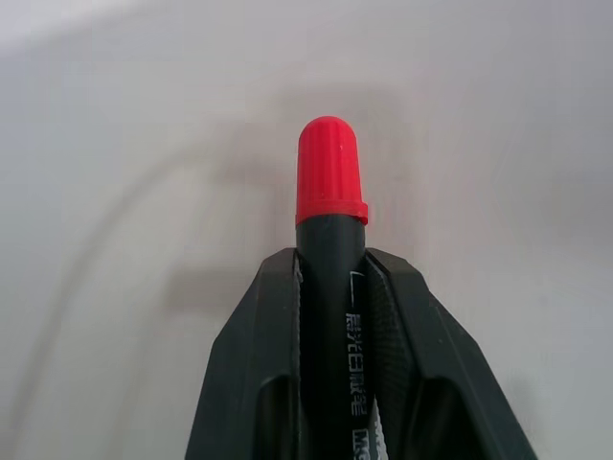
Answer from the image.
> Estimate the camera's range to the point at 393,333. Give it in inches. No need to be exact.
3
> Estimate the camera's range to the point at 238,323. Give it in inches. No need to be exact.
3
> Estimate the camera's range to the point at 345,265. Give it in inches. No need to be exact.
3
